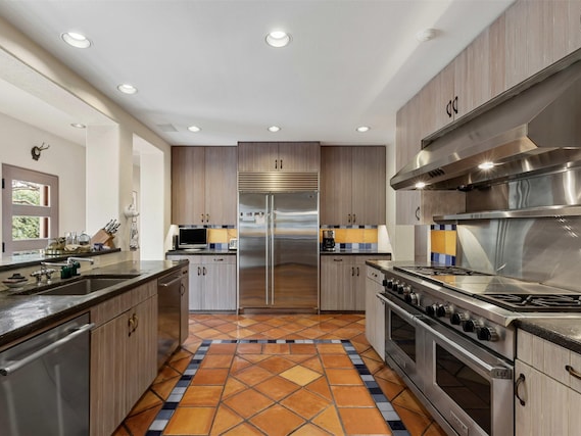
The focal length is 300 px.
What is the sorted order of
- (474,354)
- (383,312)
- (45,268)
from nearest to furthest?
1. (474,354)
2. (45,268)
3. (383,312)

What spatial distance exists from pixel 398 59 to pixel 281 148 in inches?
90.9

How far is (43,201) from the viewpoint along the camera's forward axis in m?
4.17

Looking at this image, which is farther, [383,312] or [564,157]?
[383,312]

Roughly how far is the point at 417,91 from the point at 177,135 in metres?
2.97

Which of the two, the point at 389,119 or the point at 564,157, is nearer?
the point at 564,157

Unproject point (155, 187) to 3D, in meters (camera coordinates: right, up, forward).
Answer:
(-1.98, 0.45, 4.32)

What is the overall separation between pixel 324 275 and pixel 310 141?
194 centimetres

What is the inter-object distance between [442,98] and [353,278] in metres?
2.69

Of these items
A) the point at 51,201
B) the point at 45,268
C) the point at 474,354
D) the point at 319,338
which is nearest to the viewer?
the point at 474,354

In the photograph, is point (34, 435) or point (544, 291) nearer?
point (34, 435)

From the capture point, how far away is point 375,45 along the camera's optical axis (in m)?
2.06

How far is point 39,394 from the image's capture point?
1.16 metres

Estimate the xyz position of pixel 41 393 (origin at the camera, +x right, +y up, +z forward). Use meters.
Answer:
(-1.01, -0.71, 1.17)

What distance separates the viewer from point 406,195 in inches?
119

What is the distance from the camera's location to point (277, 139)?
427cm

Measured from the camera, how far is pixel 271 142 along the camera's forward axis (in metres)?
4.36

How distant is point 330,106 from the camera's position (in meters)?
3.11

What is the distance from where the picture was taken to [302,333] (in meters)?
3.58

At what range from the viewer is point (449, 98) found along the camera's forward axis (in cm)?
225

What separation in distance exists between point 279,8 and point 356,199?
326 cm

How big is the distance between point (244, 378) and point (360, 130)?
10.1 ft

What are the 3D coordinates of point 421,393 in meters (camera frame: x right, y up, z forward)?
(0.86, -1.15, 2.02)
